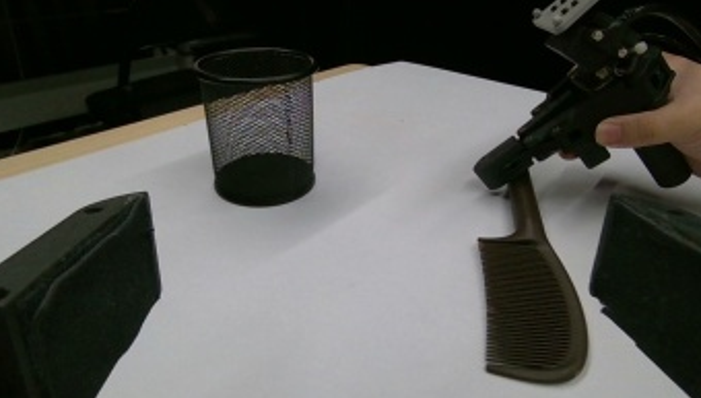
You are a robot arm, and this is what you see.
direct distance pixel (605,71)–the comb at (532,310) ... 7 in
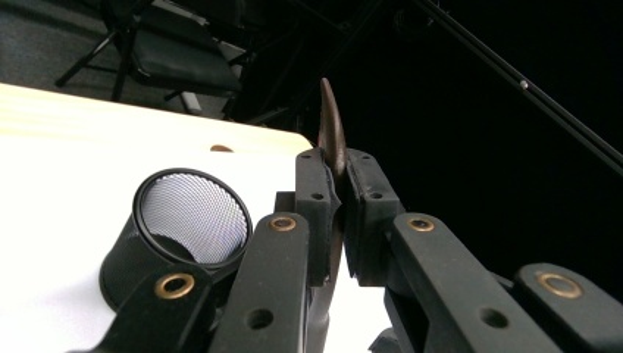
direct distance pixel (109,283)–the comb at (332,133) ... 9 in
